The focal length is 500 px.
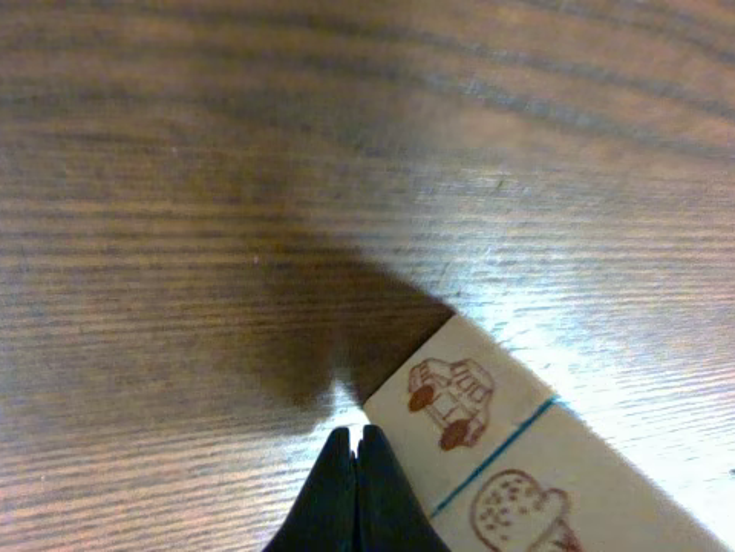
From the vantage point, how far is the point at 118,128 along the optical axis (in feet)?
0.24

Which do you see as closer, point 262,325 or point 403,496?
point 403,496

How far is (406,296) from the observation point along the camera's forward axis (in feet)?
0.33

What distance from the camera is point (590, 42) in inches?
3.92

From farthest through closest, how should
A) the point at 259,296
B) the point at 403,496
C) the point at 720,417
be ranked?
the point at 720,417
the point at 259,296
the point at 403,496

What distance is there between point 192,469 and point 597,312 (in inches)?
3.95

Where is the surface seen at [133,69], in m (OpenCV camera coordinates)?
(-0.034, -0.030, 0.071)

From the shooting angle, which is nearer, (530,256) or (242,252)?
(242,252)

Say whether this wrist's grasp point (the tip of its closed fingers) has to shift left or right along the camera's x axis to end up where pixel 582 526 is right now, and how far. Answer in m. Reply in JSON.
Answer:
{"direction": "right", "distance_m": 0.033}

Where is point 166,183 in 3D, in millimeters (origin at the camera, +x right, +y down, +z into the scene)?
(-32, -15, 77)

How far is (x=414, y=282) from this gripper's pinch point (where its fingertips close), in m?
0.04

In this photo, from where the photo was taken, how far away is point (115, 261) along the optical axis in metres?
0.08

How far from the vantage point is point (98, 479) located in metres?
0.09

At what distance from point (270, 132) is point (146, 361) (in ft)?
0.14

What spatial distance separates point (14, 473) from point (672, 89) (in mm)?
151

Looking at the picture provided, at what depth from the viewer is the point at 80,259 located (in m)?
0.08

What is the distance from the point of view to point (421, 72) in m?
0.09

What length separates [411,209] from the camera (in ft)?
0.31

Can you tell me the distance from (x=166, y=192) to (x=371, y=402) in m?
0.06

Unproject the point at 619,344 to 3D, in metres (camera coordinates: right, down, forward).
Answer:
(0.067, 0.018, 0.132)

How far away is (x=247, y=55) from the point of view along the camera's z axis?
7.6 cm

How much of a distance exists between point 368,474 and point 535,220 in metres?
0.07

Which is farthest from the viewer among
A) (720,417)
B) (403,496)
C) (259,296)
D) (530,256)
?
(720,417)

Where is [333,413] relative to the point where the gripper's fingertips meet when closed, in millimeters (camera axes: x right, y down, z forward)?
(-5, -6, 8)

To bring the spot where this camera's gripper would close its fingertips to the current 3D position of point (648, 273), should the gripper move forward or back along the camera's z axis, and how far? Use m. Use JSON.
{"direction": "forward", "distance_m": 0.033}
